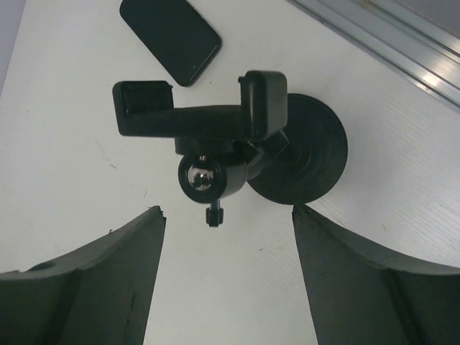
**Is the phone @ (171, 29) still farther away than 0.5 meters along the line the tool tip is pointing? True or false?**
False

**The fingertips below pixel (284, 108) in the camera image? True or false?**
True.

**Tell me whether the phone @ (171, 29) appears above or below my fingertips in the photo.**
In the photo, the phone @ (171, 29) is above the fingertips.

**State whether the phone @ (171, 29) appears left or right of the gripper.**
Easy: left.

